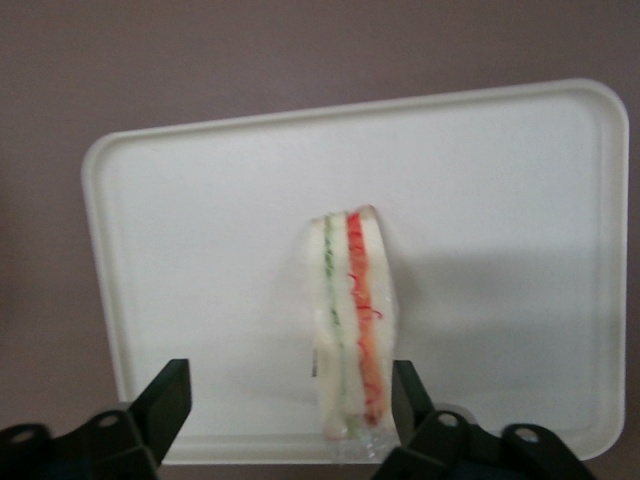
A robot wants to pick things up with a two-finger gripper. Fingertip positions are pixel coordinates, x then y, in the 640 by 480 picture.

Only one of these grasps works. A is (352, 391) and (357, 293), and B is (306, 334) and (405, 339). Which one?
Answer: B

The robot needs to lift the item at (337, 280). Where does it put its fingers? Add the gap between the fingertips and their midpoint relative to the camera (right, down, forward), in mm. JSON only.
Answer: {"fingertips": [[301, 339], [410, 334]], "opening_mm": 82, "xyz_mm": [24, 69, 291]}

